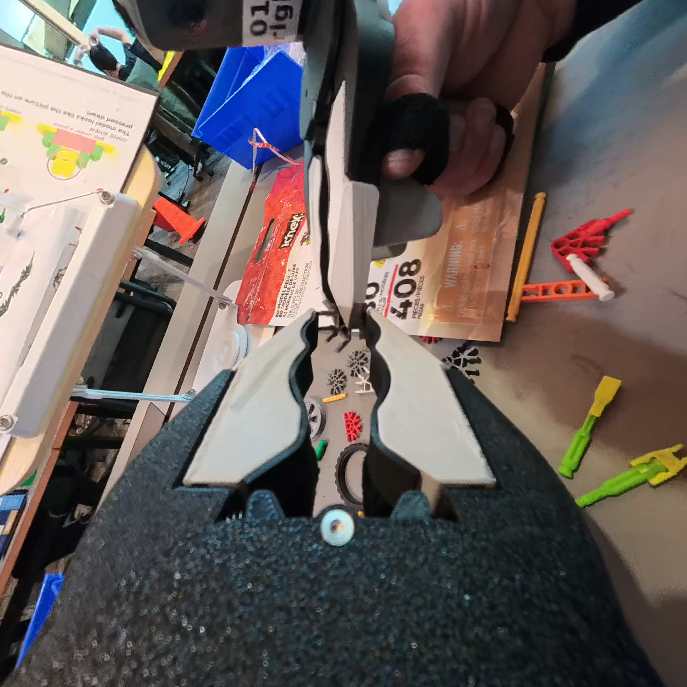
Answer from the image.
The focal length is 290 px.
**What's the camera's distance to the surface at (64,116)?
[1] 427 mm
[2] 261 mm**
[2] 261 mm

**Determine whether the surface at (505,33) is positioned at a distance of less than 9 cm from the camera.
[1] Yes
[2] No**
[2] No

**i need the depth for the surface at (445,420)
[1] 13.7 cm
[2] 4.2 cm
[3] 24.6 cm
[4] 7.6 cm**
[4] 7.6 cm

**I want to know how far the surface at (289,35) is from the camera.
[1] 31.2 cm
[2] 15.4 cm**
[2] 15.4 cm

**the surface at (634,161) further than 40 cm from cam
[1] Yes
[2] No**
[2] No

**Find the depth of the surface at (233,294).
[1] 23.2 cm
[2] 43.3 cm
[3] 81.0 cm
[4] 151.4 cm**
[2] 43.3 cm

